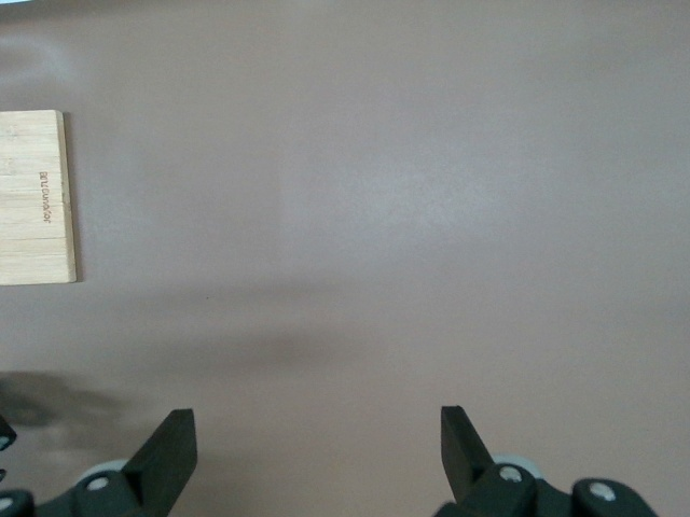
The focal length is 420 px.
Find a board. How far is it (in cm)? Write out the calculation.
Location: (37, 236)
Endpoints: (32, 111), (38, 284)
Span in the image = √((38 - 32)² + (284 - 111)²) = 173 px
True span ≈ 23.4 cm
Distance from the camera = focal length · true span / span in the image = 420 · 23.4 / 173 = 56.8 cm
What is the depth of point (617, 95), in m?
0.56
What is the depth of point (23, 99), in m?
0.57
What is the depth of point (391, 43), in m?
0.56
